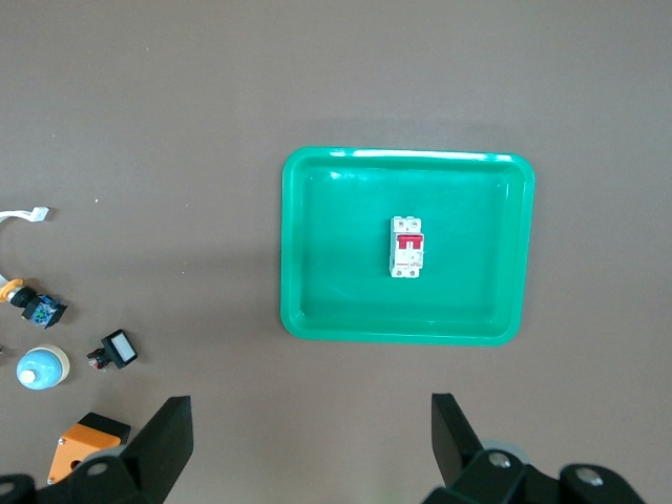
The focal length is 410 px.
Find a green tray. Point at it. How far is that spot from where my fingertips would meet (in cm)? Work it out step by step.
Where the fingertips would meet: pixel (311, 401), depth ≈ 16.4 cm
Green tray: pixel (469, 198), depth ≈ 56.0 cm
Ahead = object depth − fingertip depth = 56.0 − 16.4 = 39.6 cm
Right of the fingertips ≈ 19.2 cm
Down from the fingertips ≈ -13.5 cm
Straight-line distance = √(ahead² + right² + down²) = √(39.6² + 19.2² + (-13.5)²) = 46.0 cm
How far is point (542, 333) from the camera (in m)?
0.585
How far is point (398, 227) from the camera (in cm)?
53.2
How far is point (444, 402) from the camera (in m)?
0.138
